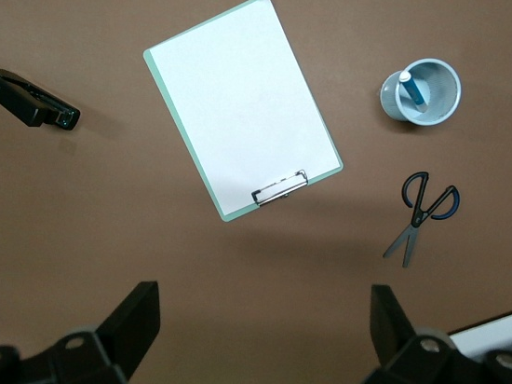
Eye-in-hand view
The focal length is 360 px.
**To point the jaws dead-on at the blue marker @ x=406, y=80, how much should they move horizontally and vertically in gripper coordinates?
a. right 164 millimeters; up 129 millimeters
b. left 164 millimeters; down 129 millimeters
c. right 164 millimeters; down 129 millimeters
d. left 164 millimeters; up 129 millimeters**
a

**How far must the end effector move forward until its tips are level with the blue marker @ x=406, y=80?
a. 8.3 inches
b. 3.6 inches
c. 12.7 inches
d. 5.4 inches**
c

